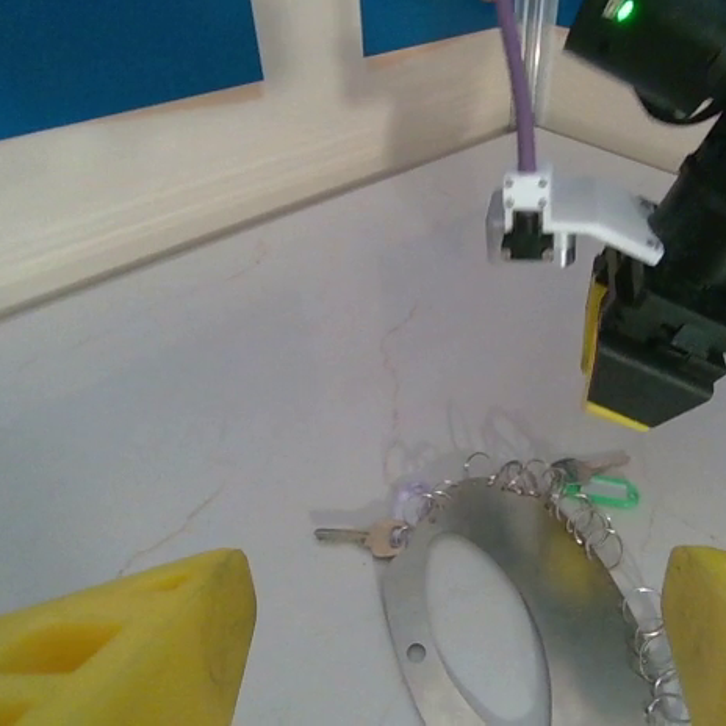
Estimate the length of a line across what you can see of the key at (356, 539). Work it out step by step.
Real size ≈ 4.9 cm
Edge pixels: (316, 539), (402, 539)
Apparent size = 402 - 316 = 86 px
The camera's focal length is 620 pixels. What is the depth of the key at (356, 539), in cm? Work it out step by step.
Depth = focal length * real size / apparent size = 620 * 4.9 / 86 = 35.3 cm
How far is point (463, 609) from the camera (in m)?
0.322
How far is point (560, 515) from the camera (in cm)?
36.6
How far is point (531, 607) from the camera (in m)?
0.321
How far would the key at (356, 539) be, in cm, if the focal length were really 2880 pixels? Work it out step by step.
Depth = focal length * real size / apparent size = 2880 * 4.9 / 86 = 164.1 cm
